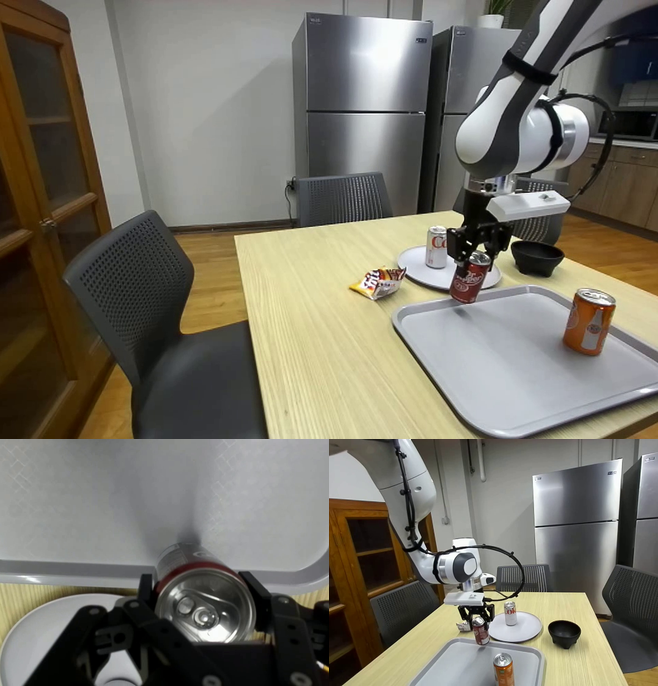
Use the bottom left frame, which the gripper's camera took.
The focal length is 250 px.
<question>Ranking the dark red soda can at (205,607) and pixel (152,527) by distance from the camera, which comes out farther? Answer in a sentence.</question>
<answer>Of the pair the dark red soda can at (205,607) and pixel (152,527), the one farther out is pixel (152,527).</answer>
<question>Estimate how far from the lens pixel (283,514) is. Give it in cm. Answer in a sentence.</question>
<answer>From where the picture was taken, pixel (283,514) is about 25.3 cm away.</answer>
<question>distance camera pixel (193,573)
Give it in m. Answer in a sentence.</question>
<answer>Seen from the camera, pixel (193,573) lies at a depth of 0.145 m.</answer>
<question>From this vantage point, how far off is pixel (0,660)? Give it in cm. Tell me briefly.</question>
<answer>The range from the camera to pixel (0,660) is 29.0 cm.</answer>
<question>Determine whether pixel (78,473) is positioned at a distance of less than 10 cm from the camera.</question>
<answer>no</answer>
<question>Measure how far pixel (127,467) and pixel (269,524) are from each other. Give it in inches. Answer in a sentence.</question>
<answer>In the real scene, pixel (127,467) and pixel (269,524) are separated by 5.9 in, point to point.</answer>
